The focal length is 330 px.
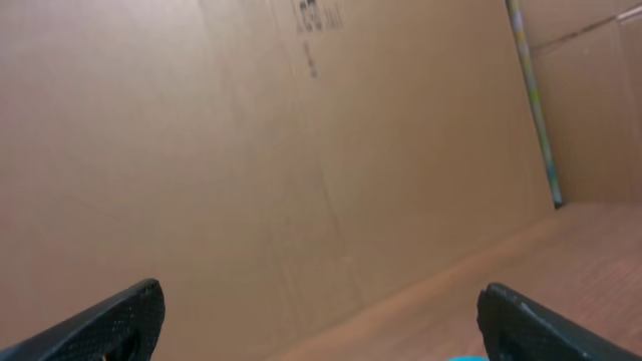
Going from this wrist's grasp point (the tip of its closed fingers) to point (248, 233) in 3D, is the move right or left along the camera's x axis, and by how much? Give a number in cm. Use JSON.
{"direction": "left", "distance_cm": 14.2}

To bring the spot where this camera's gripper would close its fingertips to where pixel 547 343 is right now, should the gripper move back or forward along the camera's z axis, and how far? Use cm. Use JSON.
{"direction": "back", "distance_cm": 2.8}

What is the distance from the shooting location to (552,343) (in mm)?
66

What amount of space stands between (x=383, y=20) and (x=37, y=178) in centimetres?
75.7

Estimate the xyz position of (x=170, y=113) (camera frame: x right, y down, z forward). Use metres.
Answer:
(-0.278, -0.124, 0.594)

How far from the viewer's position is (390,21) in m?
0.778

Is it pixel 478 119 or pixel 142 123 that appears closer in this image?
pixel 142 123

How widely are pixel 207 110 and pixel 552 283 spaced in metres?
0.708

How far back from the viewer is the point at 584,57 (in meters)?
0.854

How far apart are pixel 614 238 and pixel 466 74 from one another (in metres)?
0.495

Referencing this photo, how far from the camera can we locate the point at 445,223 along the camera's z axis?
805mm

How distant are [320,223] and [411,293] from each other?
24.9cm

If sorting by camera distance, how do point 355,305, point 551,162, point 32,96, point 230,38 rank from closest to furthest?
1. point 32,96
2. point 230,38
3. point 355,305
4. point 551,162

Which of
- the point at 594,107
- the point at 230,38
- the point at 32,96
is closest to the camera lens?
the point at 32,96

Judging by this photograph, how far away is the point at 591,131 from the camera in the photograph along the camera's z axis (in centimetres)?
87.7

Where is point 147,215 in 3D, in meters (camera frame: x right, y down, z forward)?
(-0.307, 0.059, 0.572)

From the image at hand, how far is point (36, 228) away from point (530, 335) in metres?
0.670

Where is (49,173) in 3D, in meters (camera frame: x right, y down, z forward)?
(-0.443, -0.012, 0.525)

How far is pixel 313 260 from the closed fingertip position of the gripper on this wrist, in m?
0.596

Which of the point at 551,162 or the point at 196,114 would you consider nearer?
the point at 196,114

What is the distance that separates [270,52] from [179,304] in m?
0.516

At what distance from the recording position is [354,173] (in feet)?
2.370

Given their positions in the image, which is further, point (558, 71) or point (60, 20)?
point (558, 71)

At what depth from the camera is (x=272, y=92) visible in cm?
66.5

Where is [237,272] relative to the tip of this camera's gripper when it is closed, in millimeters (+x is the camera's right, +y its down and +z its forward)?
(-161, 140, 527)

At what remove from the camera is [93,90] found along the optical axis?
21.78 inches

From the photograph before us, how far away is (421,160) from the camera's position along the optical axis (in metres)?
0.788
